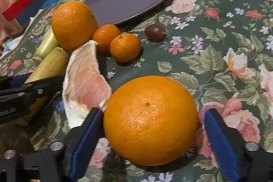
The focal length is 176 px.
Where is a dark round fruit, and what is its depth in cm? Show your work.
Location: (155, 32)
Edges: (145, 35), (165, 30)
Size in pixels = √((165 − 145)² + (35 − 30)²) = 21 px
Real size ≈ 2.3 cm
Depth = focal length × real size ÷ size in pixels = 176 × 2.3 ÷ 21 = 19.3 cm
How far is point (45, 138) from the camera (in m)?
0.139
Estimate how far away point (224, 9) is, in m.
0.217
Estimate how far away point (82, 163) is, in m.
0.069
